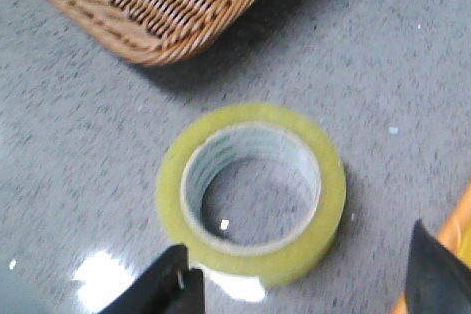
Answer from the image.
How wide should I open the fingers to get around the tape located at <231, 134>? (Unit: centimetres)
Probably around 10.8 cm.
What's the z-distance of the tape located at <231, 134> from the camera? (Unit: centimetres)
It's about 30.6 cm away.
